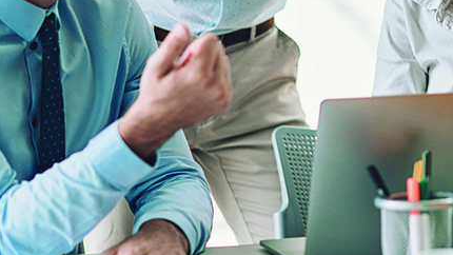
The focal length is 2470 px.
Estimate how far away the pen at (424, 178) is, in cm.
290.8
